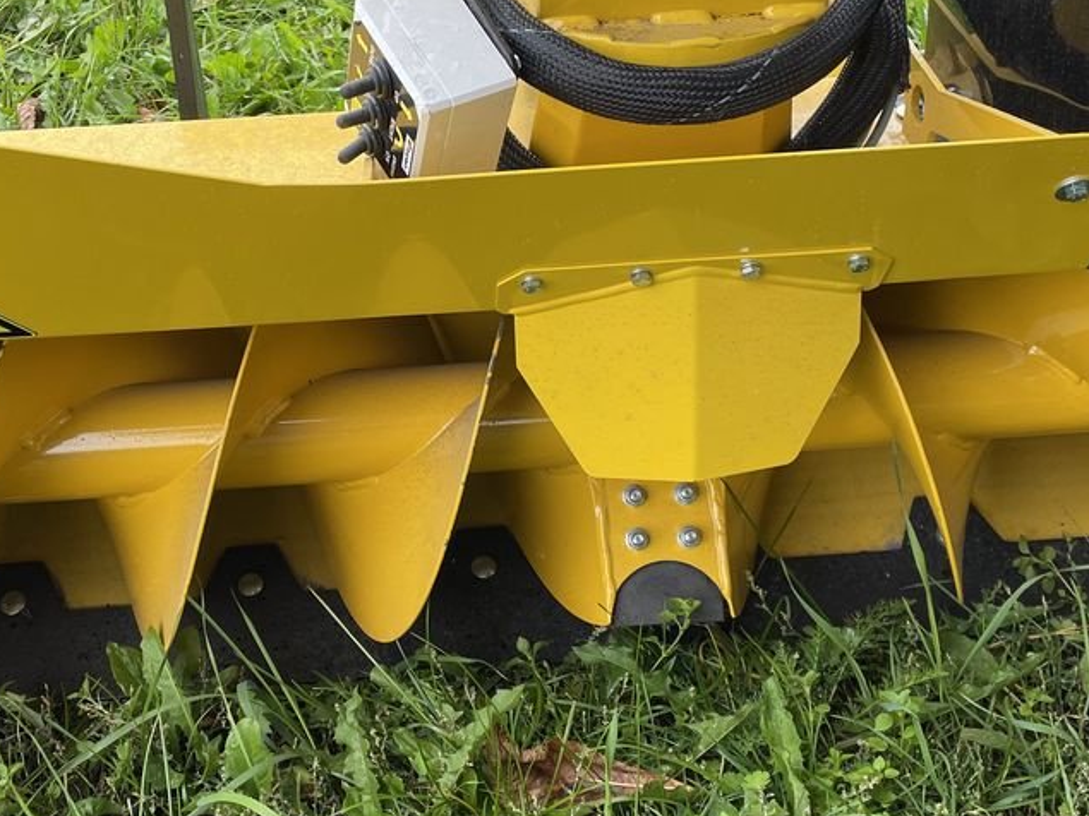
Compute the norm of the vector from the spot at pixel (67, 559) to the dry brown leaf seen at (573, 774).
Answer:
13 inches.
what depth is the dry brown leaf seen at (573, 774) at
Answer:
45 inches.
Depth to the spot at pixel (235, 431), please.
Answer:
42 inches.
